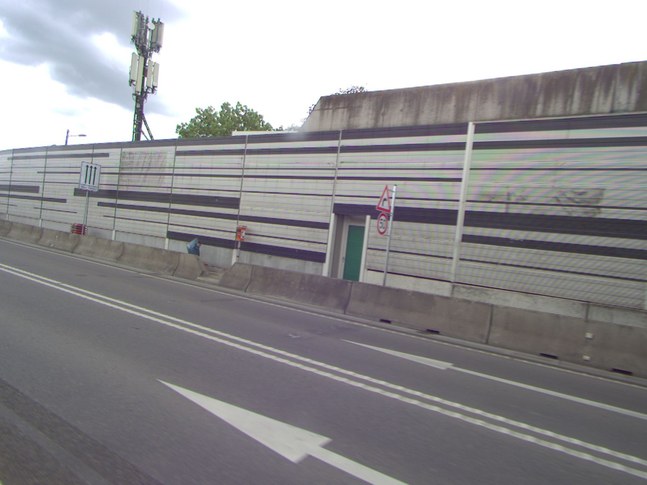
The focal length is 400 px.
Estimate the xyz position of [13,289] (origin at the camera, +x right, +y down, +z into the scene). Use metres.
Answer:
(-6.08, 0.91, 8.05)

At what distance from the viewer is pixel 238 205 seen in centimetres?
1466

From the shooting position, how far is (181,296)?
9.97 m

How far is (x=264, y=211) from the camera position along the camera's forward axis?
1396 centimetres

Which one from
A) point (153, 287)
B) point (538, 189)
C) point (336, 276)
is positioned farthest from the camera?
point (336, 276)

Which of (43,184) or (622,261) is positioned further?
(43,184)

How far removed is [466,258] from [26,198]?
84.8 ft

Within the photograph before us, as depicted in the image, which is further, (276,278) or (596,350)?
(276,278)

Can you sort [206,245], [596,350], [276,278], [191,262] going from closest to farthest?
[596,350] → [276,278] → [191,262] → [206,245]

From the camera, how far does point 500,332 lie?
828 cm

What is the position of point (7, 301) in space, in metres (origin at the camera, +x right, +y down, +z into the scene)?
(-5.38, 0.97, 6.98)

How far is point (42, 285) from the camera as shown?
9.06 meters

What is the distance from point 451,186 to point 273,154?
6.35m

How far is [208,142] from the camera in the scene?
15740 mm

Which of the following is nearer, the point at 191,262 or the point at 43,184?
the point at 191,262

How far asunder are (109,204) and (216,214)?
287 inches

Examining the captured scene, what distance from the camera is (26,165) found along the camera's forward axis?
81.3 feet

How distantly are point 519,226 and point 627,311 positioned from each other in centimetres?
279

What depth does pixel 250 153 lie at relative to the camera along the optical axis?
14447 mm

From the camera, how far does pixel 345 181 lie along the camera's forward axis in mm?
12197

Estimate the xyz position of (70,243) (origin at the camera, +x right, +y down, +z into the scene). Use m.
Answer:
(-11.44, 0.08, 18.48)

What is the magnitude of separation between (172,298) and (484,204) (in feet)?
26.1

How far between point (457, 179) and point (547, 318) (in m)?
4.07
